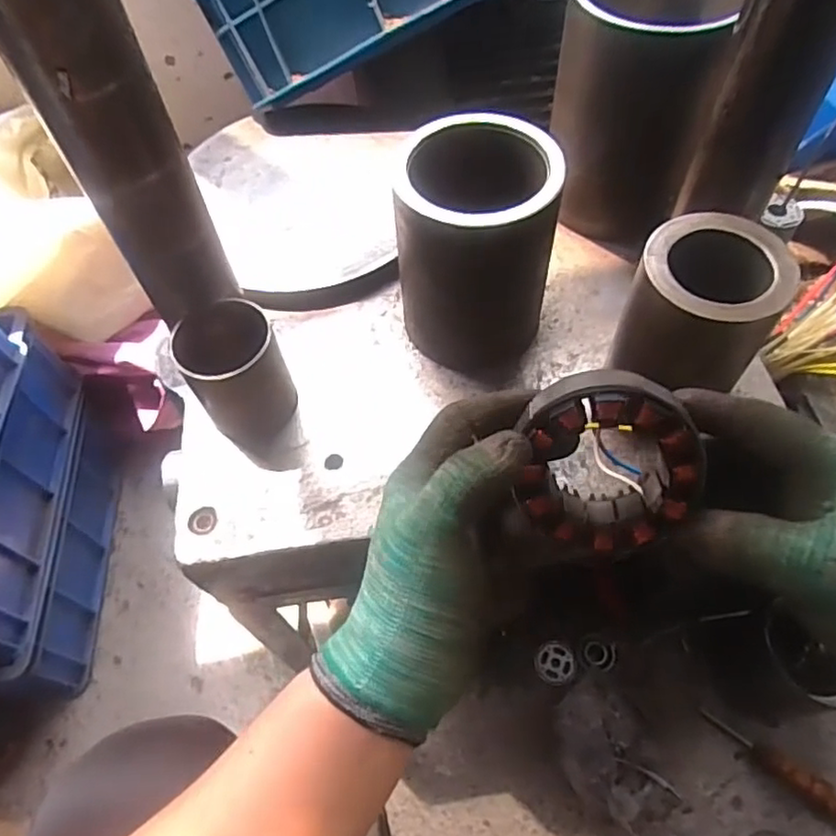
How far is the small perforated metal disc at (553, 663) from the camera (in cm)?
80.3
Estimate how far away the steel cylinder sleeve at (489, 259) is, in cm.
46.7
